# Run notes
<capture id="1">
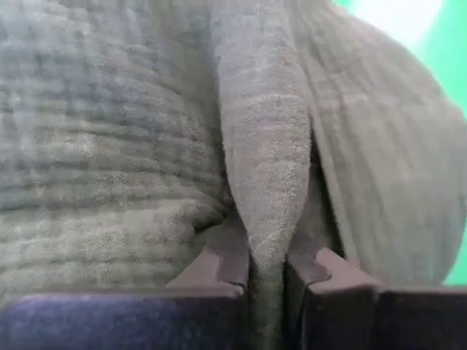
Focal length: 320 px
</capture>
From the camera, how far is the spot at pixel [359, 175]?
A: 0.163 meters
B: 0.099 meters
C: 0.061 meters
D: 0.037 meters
B
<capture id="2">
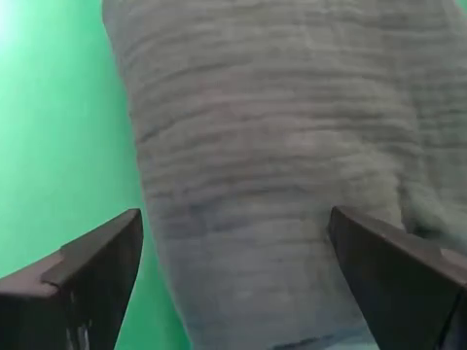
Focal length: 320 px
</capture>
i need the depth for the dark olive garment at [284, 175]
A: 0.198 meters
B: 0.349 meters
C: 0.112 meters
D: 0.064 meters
C
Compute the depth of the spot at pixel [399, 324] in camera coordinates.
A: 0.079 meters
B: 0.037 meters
A
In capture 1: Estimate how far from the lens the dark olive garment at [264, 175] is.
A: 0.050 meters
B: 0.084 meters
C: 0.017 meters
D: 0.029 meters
B
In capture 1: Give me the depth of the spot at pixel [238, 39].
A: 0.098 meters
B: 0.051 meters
A
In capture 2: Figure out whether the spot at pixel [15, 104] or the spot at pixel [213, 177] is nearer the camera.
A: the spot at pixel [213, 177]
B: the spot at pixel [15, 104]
A
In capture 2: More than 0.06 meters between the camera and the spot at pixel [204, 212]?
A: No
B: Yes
B
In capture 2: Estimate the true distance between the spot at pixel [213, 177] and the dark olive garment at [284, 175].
0.025 meters
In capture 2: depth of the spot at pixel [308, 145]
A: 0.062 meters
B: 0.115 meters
B
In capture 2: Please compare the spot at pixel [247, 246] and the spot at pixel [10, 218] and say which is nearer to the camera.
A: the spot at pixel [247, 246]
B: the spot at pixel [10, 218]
A
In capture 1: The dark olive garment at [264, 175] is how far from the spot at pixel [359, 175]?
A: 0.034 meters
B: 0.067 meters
A
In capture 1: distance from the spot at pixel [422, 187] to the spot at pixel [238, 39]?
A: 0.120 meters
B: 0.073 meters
B
